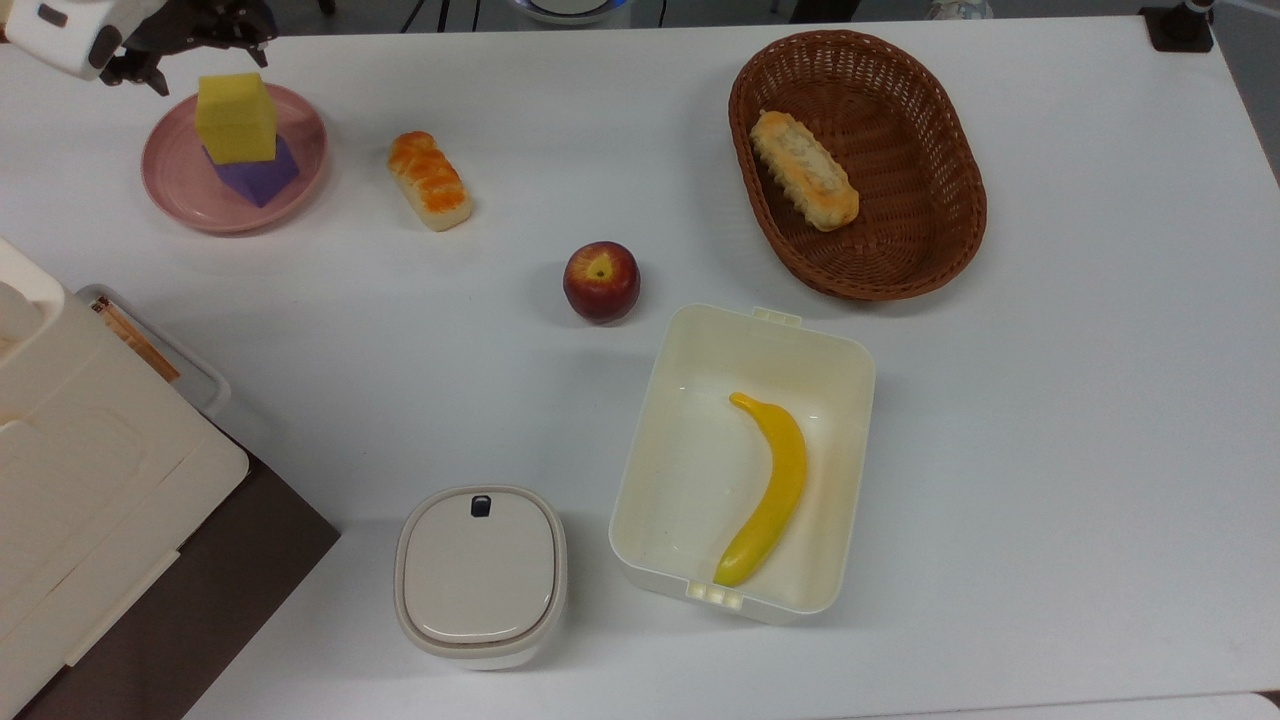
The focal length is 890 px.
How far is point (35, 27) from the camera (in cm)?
61.5
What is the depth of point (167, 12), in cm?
66.8
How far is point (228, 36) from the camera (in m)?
0.757
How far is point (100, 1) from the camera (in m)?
0.610
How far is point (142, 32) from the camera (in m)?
0.673
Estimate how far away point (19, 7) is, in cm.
61.3
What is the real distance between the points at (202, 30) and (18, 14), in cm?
14.4
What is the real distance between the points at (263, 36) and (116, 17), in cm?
16.2
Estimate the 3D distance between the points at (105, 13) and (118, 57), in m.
0.171
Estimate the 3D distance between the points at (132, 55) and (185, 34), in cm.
10.5
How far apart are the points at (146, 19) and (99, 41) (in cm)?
5.1
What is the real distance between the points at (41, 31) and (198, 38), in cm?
13.4
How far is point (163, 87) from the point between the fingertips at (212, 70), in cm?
4.5
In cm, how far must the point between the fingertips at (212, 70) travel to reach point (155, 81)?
5.1
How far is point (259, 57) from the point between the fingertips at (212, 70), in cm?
5.3
